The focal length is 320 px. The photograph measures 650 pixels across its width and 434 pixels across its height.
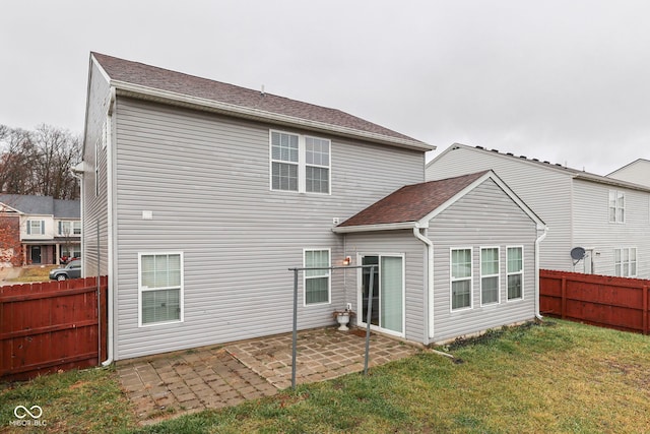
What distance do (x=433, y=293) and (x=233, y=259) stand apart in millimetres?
4522

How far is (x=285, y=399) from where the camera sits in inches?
183

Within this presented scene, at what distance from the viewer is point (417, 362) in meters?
6.08

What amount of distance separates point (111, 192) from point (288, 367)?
15.5 feet

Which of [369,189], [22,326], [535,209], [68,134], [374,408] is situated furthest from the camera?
[68,134]

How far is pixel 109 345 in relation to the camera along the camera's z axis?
607 cm

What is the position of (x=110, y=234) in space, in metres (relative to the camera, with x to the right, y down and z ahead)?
(-4.11, 0.33, 6.20)

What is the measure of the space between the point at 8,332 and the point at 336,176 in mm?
7352

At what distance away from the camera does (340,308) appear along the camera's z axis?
8938 millimetres

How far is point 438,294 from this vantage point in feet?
23.3

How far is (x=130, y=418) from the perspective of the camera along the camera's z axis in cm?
414

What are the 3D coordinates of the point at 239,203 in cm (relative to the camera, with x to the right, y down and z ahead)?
(-202, -31, 762)

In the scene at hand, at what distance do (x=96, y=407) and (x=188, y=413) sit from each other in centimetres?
131

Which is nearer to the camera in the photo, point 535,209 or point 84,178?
point 84,178

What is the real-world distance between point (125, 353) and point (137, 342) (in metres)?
0.26

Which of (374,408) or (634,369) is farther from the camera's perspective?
(634,369)

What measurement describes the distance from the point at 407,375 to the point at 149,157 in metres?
6.46

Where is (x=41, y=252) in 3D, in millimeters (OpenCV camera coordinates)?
(-28952, 3625, 33000)

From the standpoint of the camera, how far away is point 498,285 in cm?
845

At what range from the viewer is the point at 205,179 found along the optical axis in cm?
721

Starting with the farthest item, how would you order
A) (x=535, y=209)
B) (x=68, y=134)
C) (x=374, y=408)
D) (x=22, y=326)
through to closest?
(x=68, y=134) → (x=535, y=209) → (x=22, y=326) → (x=374, y=408)

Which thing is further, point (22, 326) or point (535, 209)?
point (535, 209)

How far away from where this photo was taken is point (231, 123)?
7570 millimetres
